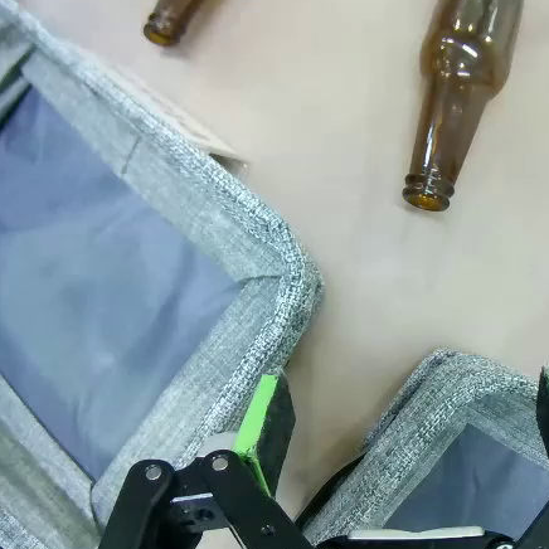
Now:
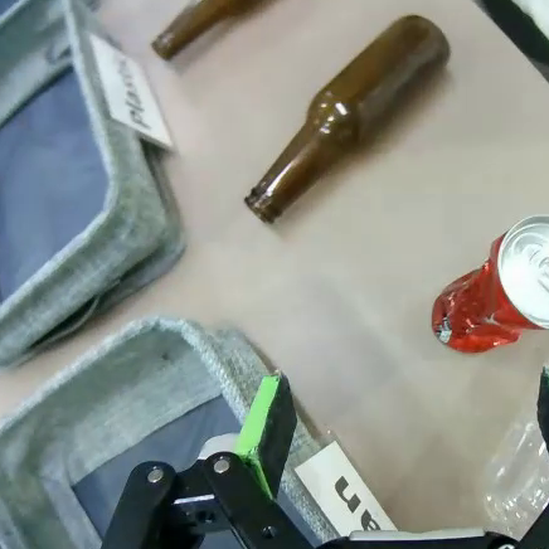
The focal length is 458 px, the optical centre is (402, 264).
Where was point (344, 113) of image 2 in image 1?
[475, 55]
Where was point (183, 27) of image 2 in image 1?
out of view
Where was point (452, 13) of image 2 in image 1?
out of view
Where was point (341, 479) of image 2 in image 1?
out of view
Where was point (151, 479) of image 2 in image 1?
on the gripper
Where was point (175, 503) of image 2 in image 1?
on the gripper
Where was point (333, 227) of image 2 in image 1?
[490, 188]
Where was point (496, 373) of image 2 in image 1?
out of view
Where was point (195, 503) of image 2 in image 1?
on the gripper
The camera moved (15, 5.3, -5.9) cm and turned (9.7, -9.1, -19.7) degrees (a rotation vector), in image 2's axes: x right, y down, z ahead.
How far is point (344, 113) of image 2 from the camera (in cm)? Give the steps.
Match in image 1: (475, 55)
Lens distortion: too large to triangulate
Depth ≈ 29.8 cm
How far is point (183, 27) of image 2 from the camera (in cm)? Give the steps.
Match in image 1: out of view, so can't triangulate
Depth ≈ 32.8 cm
